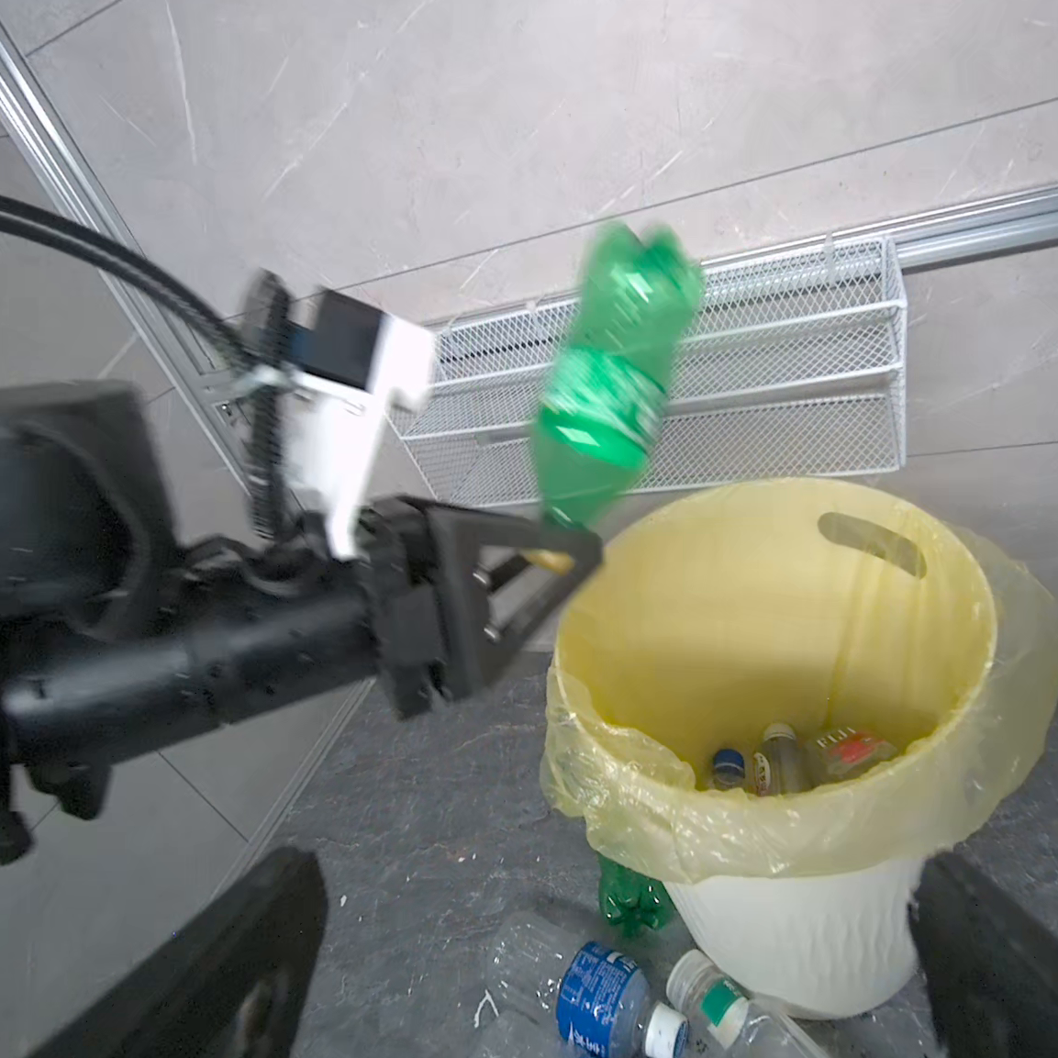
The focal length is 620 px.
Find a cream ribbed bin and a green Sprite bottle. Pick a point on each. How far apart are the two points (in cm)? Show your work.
Cream ribbed bin: at (803, 927), depth ≈ 35.8 cm
Green Sprite bottle: at (619, 384), depth ≈ 25.8 cm
Difference across the image ≈ 29.5 cm
Depth difference = 35.8 − 25.8 = 10.0 cm
Distance = √(difference across the image² + depth difference²) = √(29.5² + 10.0²) = 31.1 cm
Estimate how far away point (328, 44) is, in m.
0.513
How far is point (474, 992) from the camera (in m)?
0.539
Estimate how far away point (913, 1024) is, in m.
0.442
